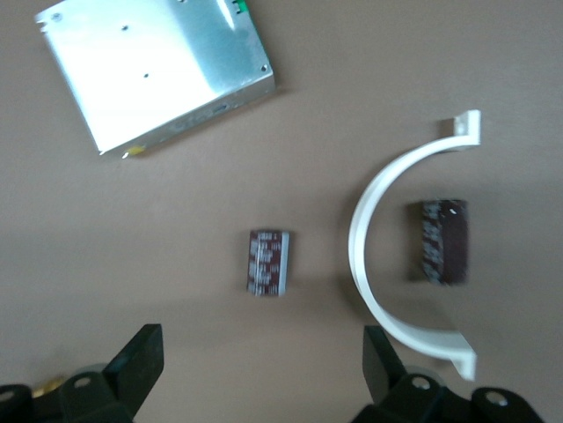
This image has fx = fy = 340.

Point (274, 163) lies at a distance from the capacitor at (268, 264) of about 8 cm.
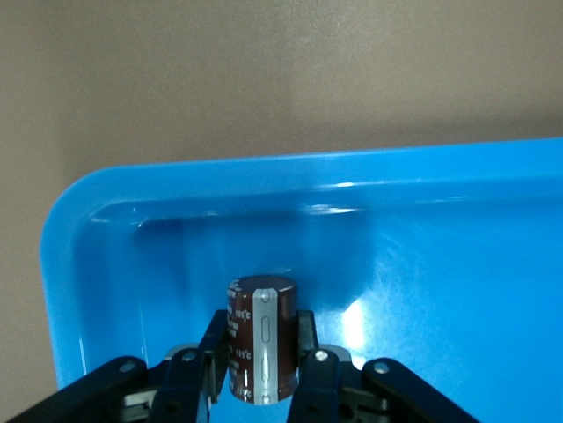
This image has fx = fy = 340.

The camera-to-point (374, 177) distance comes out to 12 cm.
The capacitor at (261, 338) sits 13 cm from the camera.
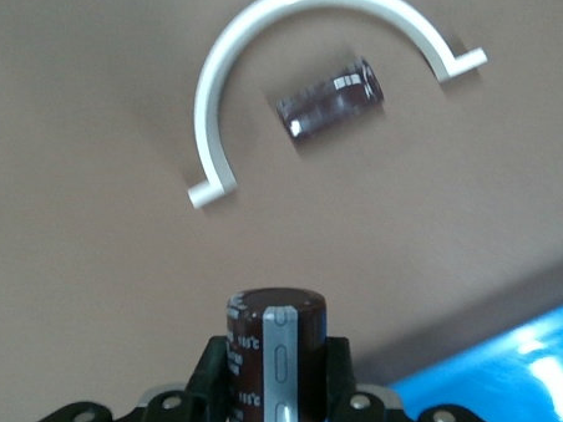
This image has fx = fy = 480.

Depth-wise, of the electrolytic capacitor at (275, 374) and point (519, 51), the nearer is the electrolytic capacitor at (275, 374).
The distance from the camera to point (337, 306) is 34 cm.
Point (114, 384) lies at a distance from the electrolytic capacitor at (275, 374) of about 27 cm.
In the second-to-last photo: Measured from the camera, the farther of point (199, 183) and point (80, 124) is point (80, 124).
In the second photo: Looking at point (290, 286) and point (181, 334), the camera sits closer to point (290, 286).
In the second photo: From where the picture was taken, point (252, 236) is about 16 cm away.
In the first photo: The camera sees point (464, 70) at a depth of 26 cm.
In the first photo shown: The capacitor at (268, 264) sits 25 cm from the camera.
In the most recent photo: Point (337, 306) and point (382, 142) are 12 cm apart.
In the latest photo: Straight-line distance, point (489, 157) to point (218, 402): 24 cm.
